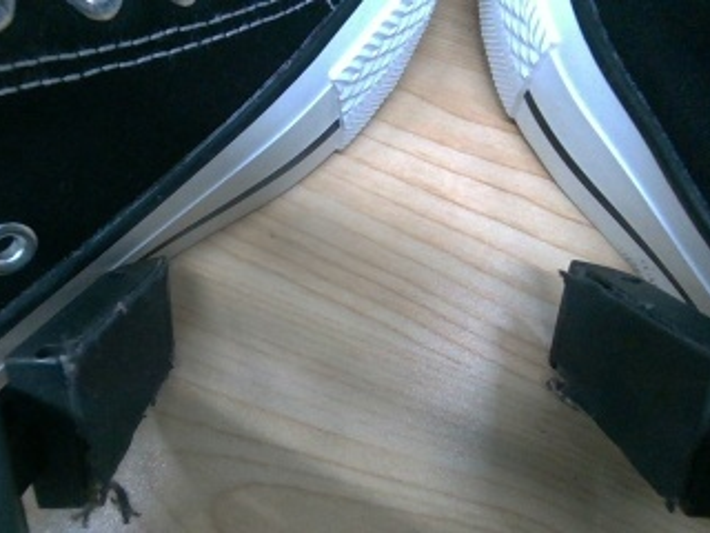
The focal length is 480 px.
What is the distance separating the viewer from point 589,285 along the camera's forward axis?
0.269 feet

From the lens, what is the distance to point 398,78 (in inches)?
5.03

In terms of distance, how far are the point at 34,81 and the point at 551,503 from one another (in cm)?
10.9

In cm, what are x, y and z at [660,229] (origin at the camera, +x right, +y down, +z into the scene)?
(6.0, -0.7, 10.0)

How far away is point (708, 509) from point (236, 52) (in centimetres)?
9.9

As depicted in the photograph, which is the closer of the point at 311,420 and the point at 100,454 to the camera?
the point at 100,454

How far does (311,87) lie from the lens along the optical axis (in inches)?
3.88

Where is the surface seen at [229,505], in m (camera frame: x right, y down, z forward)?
(-0.023, 0.044, 0.087)

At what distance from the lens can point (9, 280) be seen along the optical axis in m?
0.066

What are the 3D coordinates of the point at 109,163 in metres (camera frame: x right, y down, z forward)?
(-0.039, -0.016, 0.073)

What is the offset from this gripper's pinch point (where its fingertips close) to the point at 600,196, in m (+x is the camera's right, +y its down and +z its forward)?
(0.056, -0.022, 0.000)

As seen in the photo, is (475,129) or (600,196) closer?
(600,196)

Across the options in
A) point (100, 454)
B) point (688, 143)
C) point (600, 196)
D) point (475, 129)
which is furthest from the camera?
point (475, 129)

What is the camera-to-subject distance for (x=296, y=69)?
0.095m

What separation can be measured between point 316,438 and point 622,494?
5.9 cm

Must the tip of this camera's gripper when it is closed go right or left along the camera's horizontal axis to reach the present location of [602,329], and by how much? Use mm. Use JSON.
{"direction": "right", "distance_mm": 40}

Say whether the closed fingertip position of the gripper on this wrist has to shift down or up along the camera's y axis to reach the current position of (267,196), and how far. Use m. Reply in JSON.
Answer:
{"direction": "up", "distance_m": 0.023}

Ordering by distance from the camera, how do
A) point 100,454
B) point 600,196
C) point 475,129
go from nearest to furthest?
point 100,454
point 600,196
point 475,129

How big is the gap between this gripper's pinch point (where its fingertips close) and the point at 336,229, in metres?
0.016

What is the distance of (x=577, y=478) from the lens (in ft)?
0.313

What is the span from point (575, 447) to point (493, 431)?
0.052 feet

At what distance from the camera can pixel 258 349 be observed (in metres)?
0.101

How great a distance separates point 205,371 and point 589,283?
7.4cm

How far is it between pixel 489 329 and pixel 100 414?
78mm

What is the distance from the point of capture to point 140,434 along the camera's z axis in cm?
9.1

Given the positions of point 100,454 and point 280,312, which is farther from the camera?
point 280,312

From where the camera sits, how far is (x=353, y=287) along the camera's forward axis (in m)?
0.110
